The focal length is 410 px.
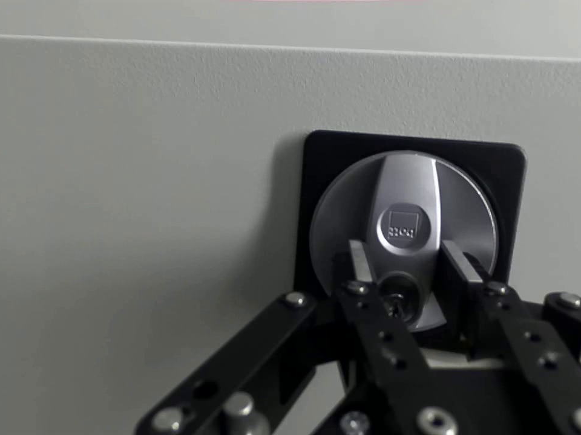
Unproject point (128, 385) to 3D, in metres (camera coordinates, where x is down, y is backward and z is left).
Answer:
(0.095, -0.242, 0.092)

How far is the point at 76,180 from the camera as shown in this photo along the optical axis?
242 millimetres

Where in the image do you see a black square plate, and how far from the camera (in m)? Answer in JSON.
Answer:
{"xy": [320, 151], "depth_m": 0.191}

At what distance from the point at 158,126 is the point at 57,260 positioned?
9.8 cm

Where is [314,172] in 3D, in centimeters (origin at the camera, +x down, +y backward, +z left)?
(-2.1, -19.2, -1.1)

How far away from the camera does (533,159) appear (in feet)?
0.624

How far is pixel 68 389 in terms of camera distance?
9.88 inches

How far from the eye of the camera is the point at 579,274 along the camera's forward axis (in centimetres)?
18.9

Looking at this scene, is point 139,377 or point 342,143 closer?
point 342,143

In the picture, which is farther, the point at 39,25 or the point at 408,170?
the point at 39,25

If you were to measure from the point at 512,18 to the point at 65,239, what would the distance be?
0.275 meters

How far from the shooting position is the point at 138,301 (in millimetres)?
238

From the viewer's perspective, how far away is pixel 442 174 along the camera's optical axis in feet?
0.552

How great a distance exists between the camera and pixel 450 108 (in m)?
0.196

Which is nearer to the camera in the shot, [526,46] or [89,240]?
[526,46]

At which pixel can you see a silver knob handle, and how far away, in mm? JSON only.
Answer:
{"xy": [408, 182], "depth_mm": 167}

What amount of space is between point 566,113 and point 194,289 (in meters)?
0.207

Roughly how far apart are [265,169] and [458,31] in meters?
0.129

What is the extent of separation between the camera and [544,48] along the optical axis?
20.9 cm
